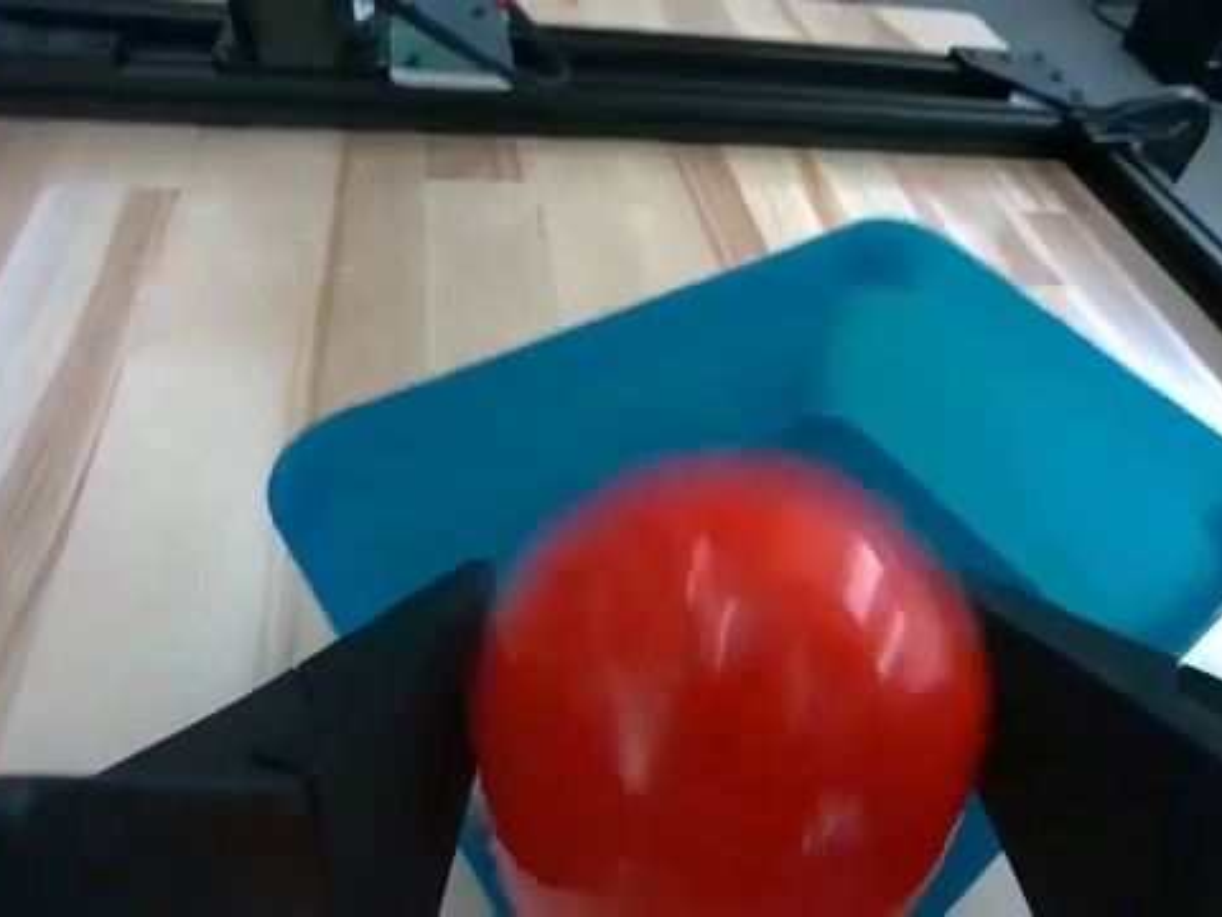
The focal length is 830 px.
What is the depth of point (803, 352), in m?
0.245
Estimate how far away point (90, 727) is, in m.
0.174
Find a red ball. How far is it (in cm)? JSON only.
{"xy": [729, 724], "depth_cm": 7.1}
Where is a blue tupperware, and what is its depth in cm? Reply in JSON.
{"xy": [859, 355], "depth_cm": 25.1}
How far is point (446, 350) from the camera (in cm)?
26.5
